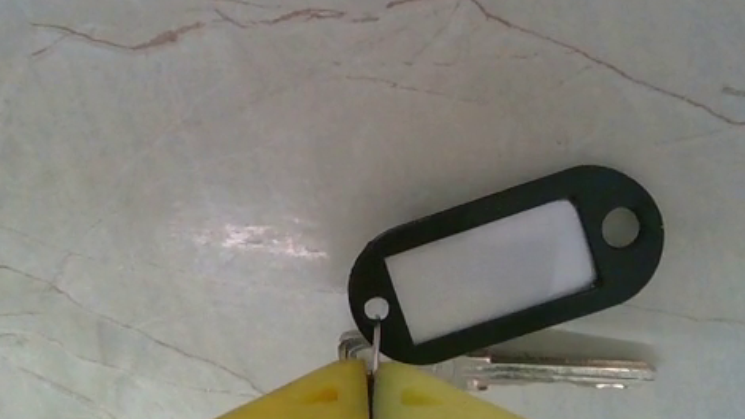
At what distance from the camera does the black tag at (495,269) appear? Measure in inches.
4.1 inches.
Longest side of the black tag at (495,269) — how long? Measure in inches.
2.1 inches.
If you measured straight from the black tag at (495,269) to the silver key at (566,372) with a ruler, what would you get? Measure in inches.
0.9 inches.
